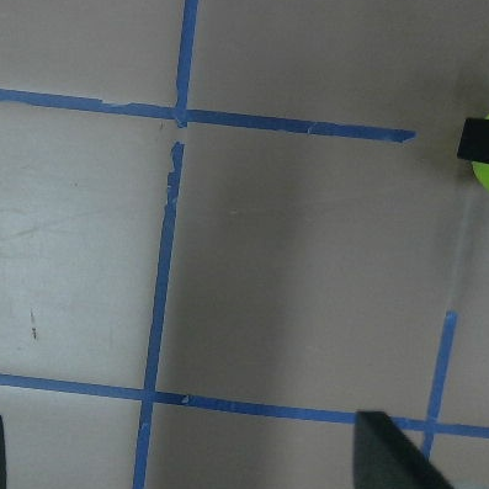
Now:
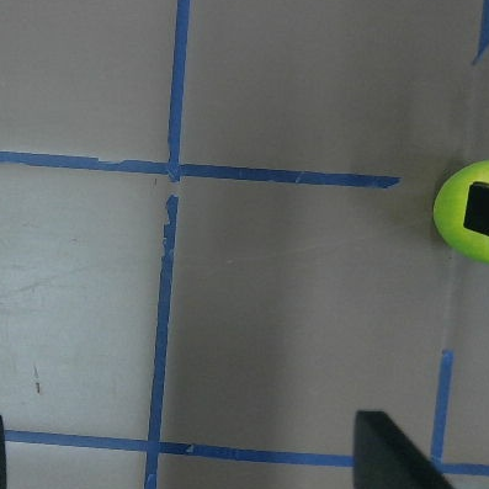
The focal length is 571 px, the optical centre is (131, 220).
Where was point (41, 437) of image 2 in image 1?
[36, 383]
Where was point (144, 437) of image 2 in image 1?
[140, 386]
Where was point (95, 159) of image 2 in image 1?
[98, 101]
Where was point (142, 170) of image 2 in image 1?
[148, 114]
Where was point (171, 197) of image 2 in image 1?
[177, 144]
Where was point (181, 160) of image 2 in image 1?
[189, 106]
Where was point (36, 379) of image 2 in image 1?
[32, 325]
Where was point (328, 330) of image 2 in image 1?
[331, 286]
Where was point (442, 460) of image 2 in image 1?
[438, 420]
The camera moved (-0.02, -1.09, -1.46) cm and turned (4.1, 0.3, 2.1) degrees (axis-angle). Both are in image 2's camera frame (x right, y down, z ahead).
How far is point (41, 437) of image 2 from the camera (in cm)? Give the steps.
In image 1: (36, 383)
Lens distortion: small
Without the rotation = (36, 383) rotated by (-4.1, -0.3, -2.1) degrees = (38, 432)
Shift in y = 432 - 437 = -5 px, too small to triangulate
Estimated depth ≈ 49.3 cm
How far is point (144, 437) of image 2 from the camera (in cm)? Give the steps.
In image 1: (140, 386)
Lens distortion: small
Without the rotation = (140, 386) rotated by (-4.1, -0.3, -2.1) degrees = (144, 431)
Shift in y = 431 - 437 = -6 px, too small to triangulate
Estimated depth ≈ 49.0 cm
